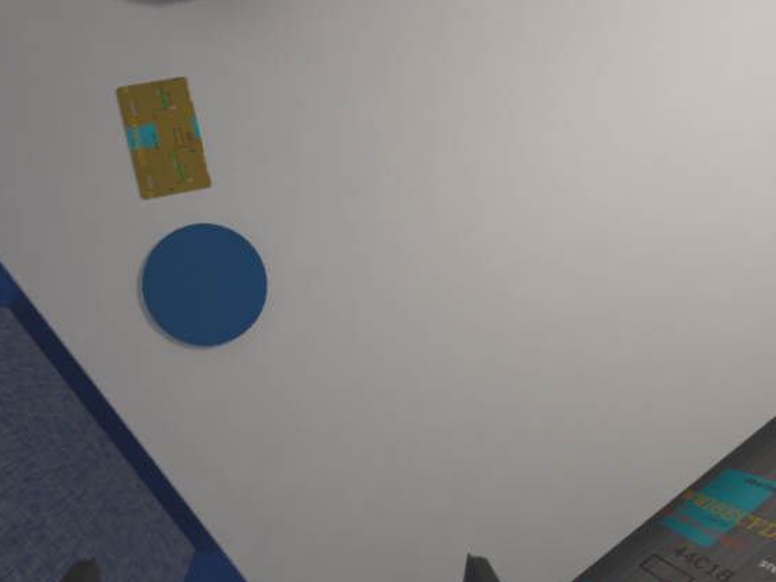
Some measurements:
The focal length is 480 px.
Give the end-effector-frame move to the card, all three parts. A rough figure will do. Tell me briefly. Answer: Move 4 in left, 4 in up and 12 in forward.
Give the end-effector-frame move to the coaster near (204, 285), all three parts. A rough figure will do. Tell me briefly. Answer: Move 3 in left, 0 in up and 10 in forward.
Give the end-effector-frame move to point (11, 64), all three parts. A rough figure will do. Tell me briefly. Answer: Move 9 in left, 6 in up and 12 in forward.
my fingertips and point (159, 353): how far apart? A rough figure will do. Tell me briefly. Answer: 11 in from the fingertips.
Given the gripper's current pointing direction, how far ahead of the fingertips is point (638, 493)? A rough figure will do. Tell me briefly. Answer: Point (638, 493) is 9 in ahead.
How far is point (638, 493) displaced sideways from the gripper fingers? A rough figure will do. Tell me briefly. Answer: I'd say 11 in right.
